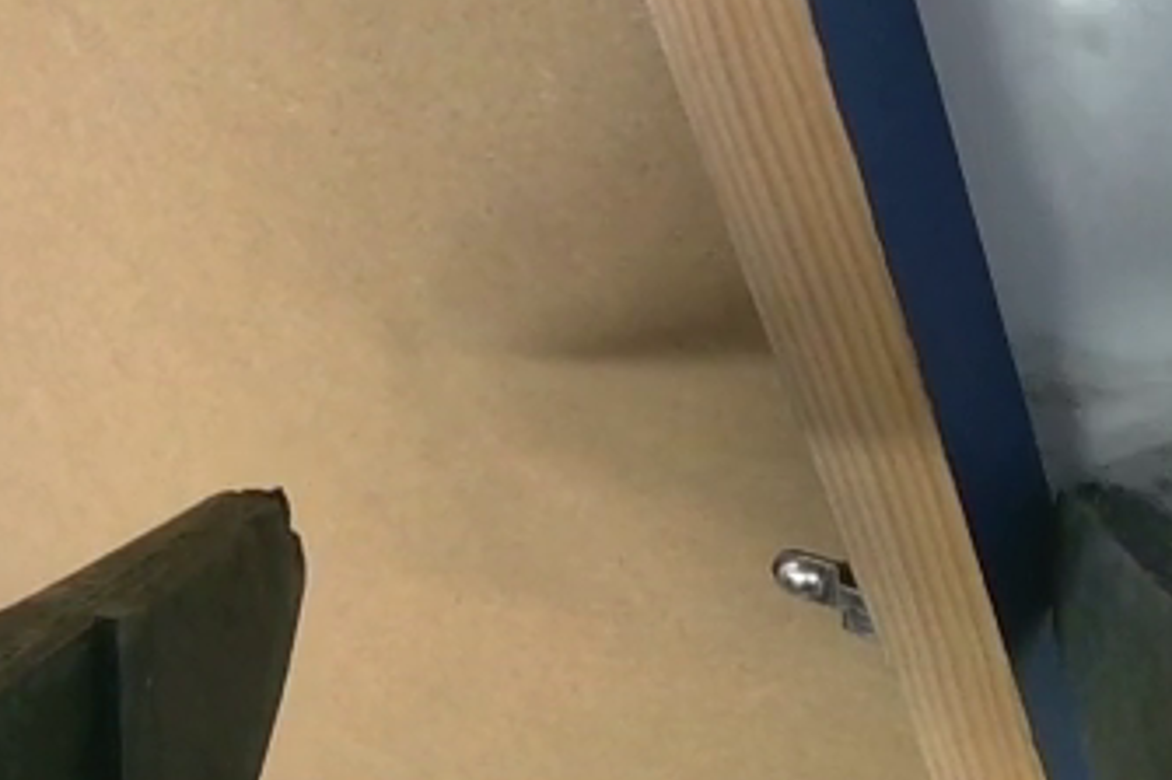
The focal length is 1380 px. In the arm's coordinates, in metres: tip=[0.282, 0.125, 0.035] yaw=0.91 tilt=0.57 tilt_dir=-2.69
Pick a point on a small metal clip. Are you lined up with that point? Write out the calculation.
Small metal clip: pixel (806, 575)
Spot straight below the gripper: (740, 436)
Error right in the image ≈ 0.009 m
Error up in the image ≈ -0.018 m
Image right, in the arm's axes = (cos(yaw), sin(yaw)) = (cos(0.91), sin(0.91)) = (0.614, 0.790)
Image up, in the arm's axes = (-sin(yaw), cos(yaw)) = (-0.790, 0.614)
Move = error right × image right + error up × image up = 0.009 × (0.614, 0.790) + (-0.018) × (-0.790, 0.614) = (0.020, -0.004) m
Target = tip + move = (0.282, 0.125) + (0.020, -0.004) = (0.302, 0.121) m
Length of the move = √(0.020² + (-0.004)²) = 0.02040 m
Lined up (within 0.02 m)? 0.02040 ≥ 0.02, so no
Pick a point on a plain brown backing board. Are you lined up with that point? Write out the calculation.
Plain brown backing board: pixel (138, 92)
Spot straight below the gripper: (740, 436)
Error right in the image ≈ -0.094 m
Error up in the image ≈ 0.022 m
Image right, in the arm's axes = (cos(yaw), sin(yaw)) = (cos(0.91), sin(0.91)) = (0.614, 0.790)
Image up, in the arm's axes = (-sin(yaw), cos(yaw)) = (-0.790, 0.614)
Move = error right × image right + error up × image up = -0.094 × (0.614, 0.790) + 0.022 × (-0.790, 0.614) = (-0.075, -0.061) m
Target = tip + move = (0.282, 0.125) + (-0.075, -0.061) = (0.207, 0.064) m
Length of the move = √((-0.075)² + (-0.061)²) = 0.097 m
Lined up (within 0.02 m)? 0.097 ≥ 0.02, so no
